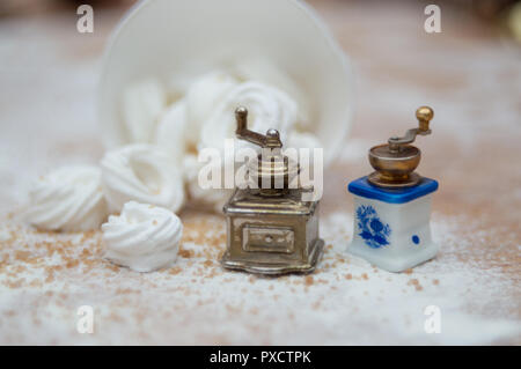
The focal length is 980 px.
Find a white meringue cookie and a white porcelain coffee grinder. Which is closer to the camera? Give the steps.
White meringue cookie: pixel (258, 113), depth ≈ 37.0 cm
White porcelain coffee grinder: pixel (395, 204), depth ≈ 32.8 cm
Compare the depths: 32.8 < 37.0
Answer: white porcelain coffee grinder
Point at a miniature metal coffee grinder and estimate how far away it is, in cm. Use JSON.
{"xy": [270, 213], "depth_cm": 32.7}
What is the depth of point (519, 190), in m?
0.413
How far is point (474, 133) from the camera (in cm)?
49.8
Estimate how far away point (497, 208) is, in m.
0.392
